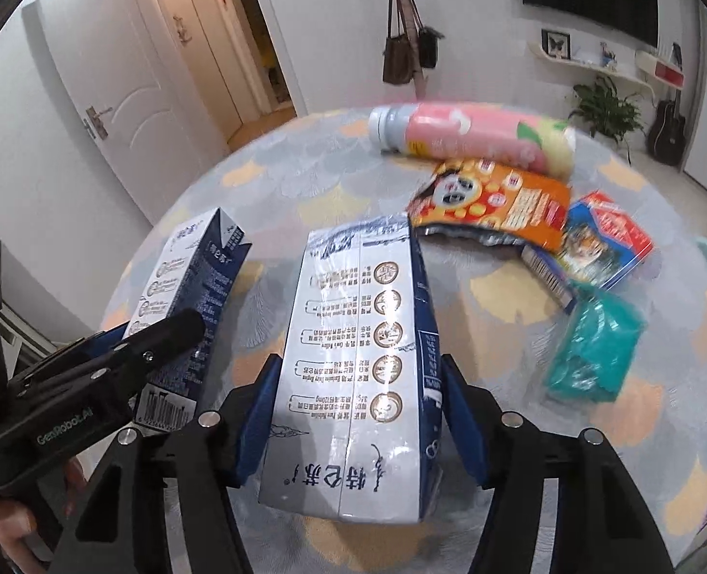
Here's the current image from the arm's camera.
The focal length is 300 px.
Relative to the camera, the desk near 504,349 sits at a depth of 5.3 in.
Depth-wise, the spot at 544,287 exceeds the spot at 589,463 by 4.0 in.
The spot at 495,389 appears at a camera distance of 4.9 in.
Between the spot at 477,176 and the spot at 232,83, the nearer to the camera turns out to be the spot at 477,176.
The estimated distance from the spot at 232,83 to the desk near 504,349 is 131.8 in.
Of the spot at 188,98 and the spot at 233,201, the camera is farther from the spot at 188,98.
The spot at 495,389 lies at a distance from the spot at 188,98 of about 92.5 in.
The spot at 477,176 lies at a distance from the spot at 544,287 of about 3.6 in.
